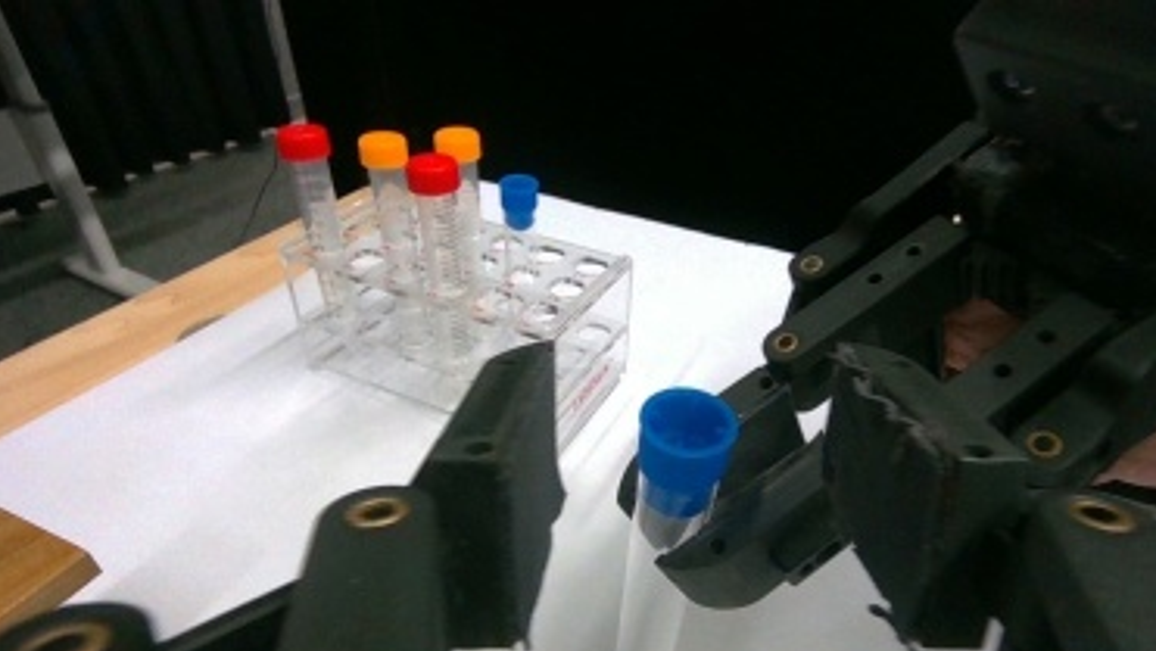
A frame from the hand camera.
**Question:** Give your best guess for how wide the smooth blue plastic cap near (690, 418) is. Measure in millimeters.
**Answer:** 15 millimeters

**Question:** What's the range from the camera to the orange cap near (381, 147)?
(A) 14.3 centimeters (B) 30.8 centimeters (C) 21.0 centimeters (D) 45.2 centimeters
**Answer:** B

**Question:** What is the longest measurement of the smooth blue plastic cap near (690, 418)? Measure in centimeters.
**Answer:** 2.2 centimeters

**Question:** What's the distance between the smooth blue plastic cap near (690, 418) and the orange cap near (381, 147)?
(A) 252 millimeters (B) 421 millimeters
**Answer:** A

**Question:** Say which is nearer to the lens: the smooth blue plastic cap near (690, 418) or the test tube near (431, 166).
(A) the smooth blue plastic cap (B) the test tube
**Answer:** A

